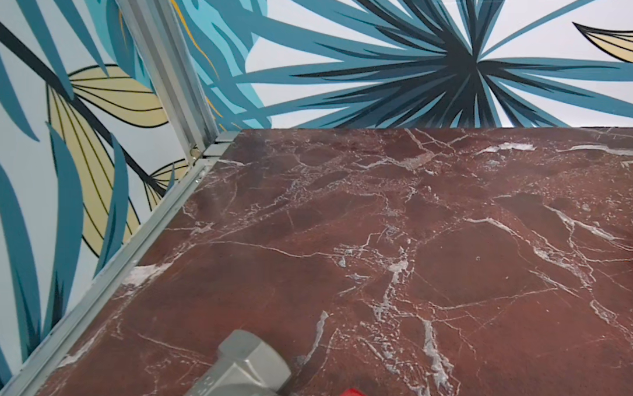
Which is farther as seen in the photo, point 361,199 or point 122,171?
point 122,171

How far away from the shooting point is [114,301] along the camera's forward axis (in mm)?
294

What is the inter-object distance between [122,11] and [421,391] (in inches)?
16.79

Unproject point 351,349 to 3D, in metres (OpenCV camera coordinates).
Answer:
(0.021, 0.082, 0.220)

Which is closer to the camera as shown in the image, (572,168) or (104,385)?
(104,385)

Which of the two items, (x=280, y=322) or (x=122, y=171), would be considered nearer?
(x=280, y=322)

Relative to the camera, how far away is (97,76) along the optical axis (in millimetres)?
414

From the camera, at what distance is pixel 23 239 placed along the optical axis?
34.1 cm

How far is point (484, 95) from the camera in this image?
1.329 ft

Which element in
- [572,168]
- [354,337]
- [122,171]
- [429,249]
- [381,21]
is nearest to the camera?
[354,337]

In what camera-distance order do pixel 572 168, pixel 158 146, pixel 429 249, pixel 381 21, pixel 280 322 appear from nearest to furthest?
pixel 280 322 < pixel 429 249 < pixel 572 168 < pixel 381 21 < pixel 158 146

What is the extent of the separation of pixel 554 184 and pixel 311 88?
0.27m

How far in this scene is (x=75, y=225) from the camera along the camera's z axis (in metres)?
0.38

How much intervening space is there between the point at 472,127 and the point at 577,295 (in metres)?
0.25

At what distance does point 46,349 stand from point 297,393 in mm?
190

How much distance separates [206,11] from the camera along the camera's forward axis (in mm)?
452

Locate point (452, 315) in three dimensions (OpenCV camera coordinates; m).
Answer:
(0.082, 0.066, 0.222)

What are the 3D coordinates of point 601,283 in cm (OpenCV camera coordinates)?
(18.1, 4.9, 21.4)

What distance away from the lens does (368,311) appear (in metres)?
0.24

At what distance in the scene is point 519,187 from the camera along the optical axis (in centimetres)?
30.4

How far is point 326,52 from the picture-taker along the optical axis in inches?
17.10

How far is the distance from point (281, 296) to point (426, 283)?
3.76 inches

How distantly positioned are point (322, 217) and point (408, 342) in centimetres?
13.3
